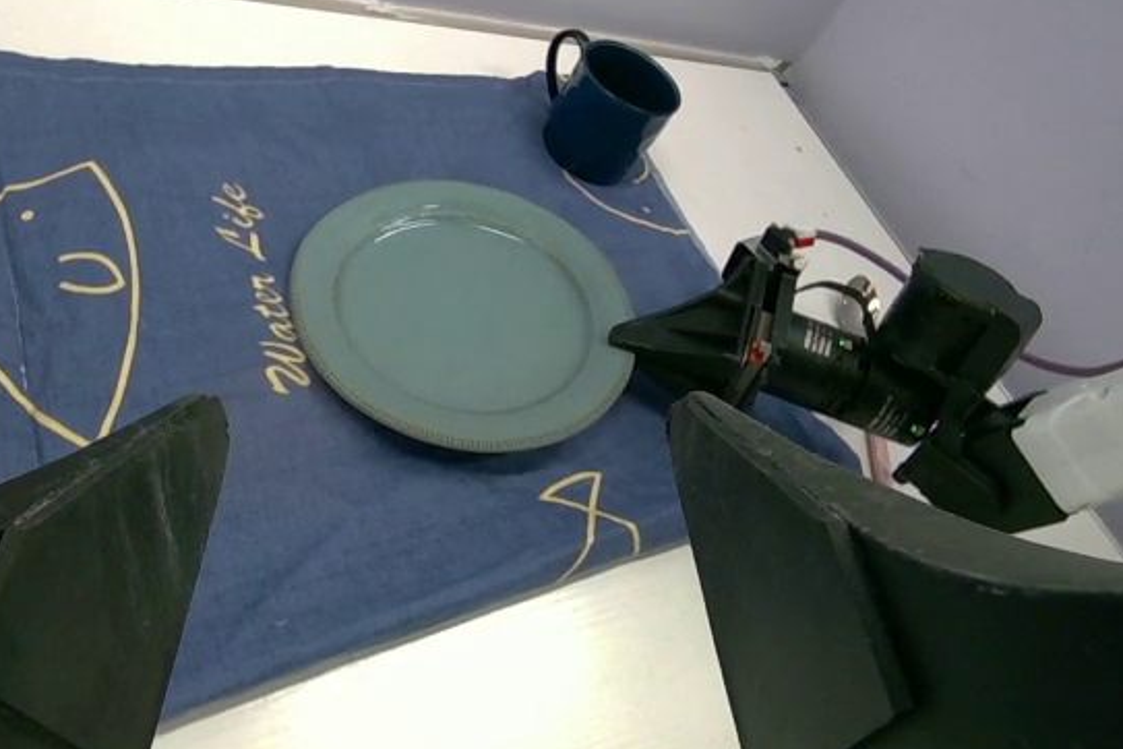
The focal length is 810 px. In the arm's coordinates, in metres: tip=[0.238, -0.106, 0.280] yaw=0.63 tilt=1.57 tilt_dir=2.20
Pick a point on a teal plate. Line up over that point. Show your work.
Teal plate: at (458, 313)
Where the gripper would land: (226, 729)
Offset right in the picture ≈ 0.098 m
Offset up in the picture ≈ 0.252 m
Picture right, in the arm's axes = (cos(yaw), sin(yaw)) = (cos(0.63), sin(0.63)) = (0.808, 0.589)
Picture up, in the arm's axes = (-sin(yaw), cos(yaw)) = (-0.589, 0.808)
Move = offset right * picture right + offset up * picture up = 0.098 * (0.808, 0.589) + 0.252 * (-0.589, 0.808) = (-0.069, 0.261) m
Goal = tip + move = (0.238, -0.106) + (-0.069, 0.261) = (0.169, 0.155) m
Distance to move = sqrt((-0.069)^2 + 0.261^2) = 0.270 m
Lined up to begin with (within 0.02 m)? 0.270 >= 0.02, so no
